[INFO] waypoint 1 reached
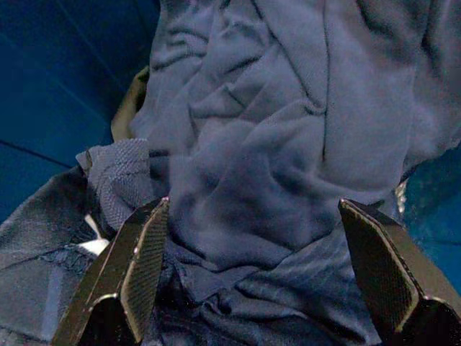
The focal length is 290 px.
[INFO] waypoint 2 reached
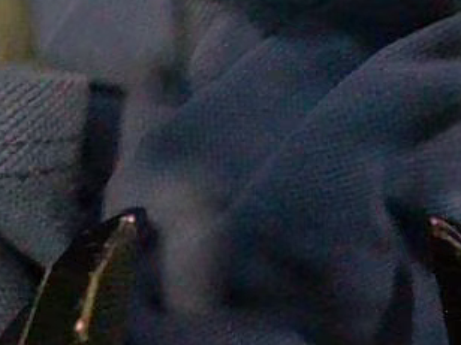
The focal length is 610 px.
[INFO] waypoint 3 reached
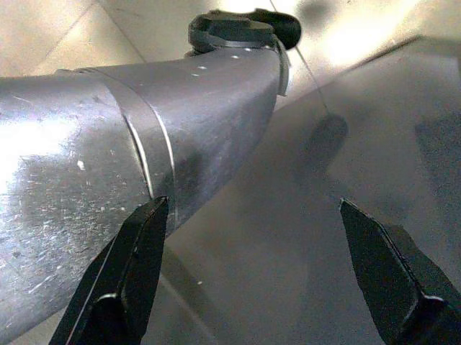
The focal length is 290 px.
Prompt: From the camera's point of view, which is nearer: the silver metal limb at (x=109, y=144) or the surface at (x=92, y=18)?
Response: the silver metal limb at (x=109, y=144)

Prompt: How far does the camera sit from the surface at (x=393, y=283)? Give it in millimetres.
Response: roughly 77 mm

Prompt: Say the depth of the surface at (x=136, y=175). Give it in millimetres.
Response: roughly 111 mm

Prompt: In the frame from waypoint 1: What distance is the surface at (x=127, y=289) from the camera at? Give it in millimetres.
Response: roughly 68 mm

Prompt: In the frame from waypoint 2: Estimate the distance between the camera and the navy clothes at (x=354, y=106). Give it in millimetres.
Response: roughly 107 mm

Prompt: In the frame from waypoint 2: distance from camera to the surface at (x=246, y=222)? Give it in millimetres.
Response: roughly 115 mm

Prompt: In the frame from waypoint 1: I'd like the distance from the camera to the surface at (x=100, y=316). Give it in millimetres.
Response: roughly 63 mm

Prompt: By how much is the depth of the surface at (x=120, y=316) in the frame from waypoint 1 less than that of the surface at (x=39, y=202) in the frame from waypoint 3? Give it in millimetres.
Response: 25 mm

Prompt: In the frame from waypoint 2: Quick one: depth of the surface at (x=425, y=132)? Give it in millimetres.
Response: roughly 107 mm

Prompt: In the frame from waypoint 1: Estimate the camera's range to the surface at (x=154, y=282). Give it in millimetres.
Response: roughly 87 mm

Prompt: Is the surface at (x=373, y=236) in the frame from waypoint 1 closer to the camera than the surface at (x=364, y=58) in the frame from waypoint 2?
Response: yes

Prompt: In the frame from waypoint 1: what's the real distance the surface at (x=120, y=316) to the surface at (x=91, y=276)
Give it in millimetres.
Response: roughly 12 mm

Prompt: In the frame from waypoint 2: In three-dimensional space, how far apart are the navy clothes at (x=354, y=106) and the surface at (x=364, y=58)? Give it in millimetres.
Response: roughly 12 mm

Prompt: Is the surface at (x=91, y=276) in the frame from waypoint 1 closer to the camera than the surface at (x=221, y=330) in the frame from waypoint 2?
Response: yes

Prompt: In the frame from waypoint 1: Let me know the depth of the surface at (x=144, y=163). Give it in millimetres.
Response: roughly 140 mm

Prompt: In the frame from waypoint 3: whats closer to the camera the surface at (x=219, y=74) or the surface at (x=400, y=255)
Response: the surface at (x=400, y=255)

